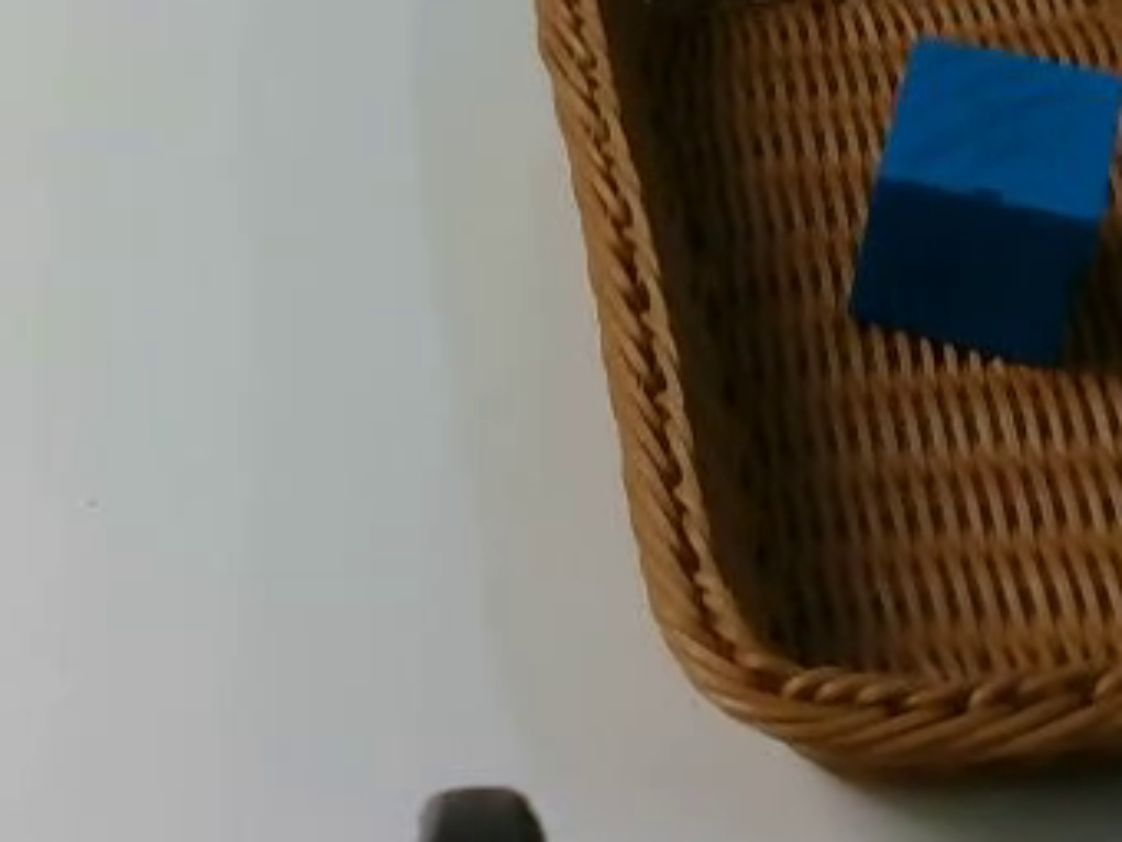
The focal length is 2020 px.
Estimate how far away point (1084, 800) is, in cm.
43.2
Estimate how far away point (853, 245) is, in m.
0.527
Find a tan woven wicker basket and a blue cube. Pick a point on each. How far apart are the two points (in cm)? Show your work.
Tan woven wicker basket: pixel (925, 559), depth ≈ 46.3 cm
Blue cube: pixel (991, 196), depth ≈ 46.1 cm
Difference in the image plane ≈ 8.4 cm
Depth difference = 46.3 − 46.1 = 0.2 cm
Total distance = √(difference in the image plane² + depth difference²) = √(8.4² + 0.2²) = 8.4 cm
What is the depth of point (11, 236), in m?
0.553
